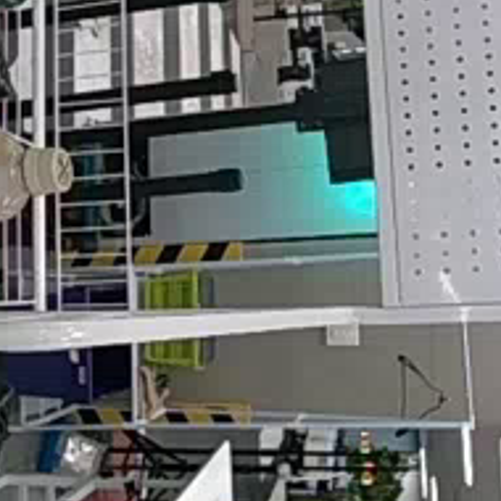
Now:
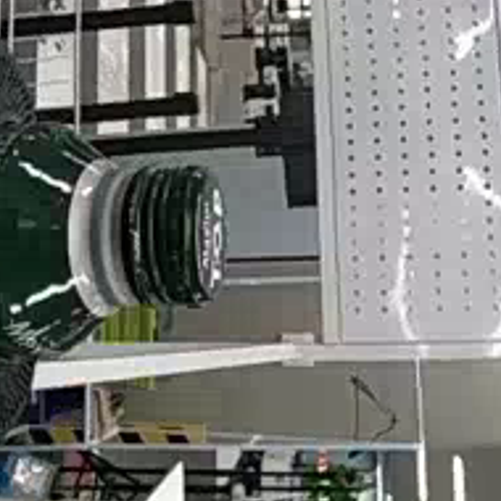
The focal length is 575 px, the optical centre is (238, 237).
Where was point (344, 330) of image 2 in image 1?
[404, 293]
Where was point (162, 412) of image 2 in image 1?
[207, 392]
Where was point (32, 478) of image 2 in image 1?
[82, 457]
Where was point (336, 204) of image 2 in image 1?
[393, 164]
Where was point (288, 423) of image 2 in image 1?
[334, 401]
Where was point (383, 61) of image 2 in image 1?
[440, 14]
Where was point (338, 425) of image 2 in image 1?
[385, 404]
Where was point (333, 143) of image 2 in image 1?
[389, 101]
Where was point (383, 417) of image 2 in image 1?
[431, 396]
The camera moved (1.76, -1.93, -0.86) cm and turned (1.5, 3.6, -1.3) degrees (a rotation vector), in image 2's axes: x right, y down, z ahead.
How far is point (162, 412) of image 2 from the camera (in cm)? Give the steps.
In image 1: (207, 392)
Lens distortion: small
Corrected for the turn = (207, 392) rotated by (-1.5, -3.6, 1.3) degrees = (166, 408)
Disparity in x = 166 - 162 = 4 px, too small to triangulate
Estimated depth ~ 220.8 cm
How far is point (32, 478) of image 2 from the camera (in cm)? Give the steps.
In image 1: (82, 457)
Lens distortion: small
Corrected for the turn = (82, 457) rotated by (-1.5, -3.6, 1.3) degrees = (35, 475)
Disparity in x = 35 - 32 = 3 px, too small to triangulate
Estimated depth ~ 208.8 cm
